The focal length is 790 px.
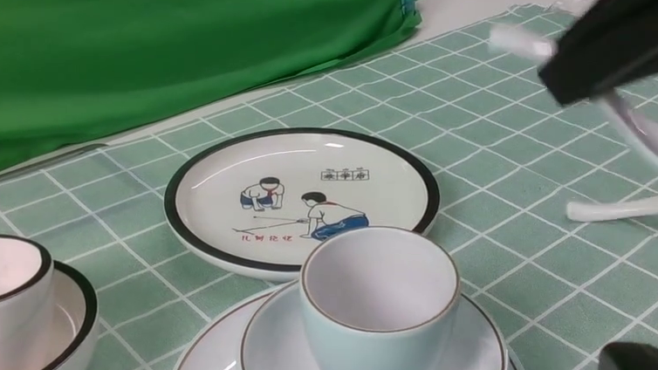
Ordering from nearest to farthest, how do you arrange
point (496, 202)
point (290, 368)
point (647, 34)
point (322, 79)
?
point (647, 34), point (290, 368), point (496, 202), point (322, 79)

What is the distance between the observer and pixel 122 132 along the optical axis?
2.211ft

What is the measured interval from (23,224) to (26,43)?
5.66 inches

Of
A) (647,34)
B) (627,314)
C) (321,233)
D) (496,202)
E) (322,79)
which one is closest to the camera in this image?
(647,34)

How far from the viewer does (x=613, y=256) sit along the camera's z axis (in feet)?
1.726

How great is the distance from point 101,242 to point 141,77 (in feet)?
0.627

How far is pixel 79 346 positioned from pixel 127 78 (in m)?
0.341

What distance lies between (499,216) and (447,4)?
0.472 meters

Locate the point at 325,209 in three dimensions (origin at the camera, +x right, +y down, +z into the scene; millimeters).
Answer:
(-2, 18, 563)

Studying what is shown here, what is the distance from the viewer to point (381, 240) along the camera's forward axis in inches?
15.18

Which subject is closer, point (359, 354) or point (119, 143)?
point (359, 354)

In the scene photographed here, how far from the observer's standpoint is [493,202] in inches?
23.01

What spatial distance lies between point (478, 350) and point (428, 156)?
276 millimetres

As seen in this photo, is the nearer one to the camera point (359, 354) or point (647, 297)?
point (359, 354)

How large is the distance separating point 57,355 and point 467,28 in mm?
647

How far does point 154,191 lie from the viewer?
0.593 metres

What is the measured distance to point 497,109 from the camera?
719 millimetres

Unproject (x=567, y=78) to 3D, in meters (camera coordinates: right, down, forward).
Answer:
(0.105, -0.047, 0.344)

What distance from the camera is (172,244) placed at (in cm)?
53.7

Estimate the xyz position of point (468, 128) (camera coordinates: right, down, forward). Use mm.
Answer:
(122, -49, 688)

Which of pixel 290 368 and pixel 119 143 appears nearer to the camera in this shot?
pixel 290 368

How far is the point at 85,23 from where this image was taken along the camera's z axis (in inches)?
24.79

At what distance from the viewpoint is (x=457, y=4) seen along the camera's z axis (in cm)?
97.2
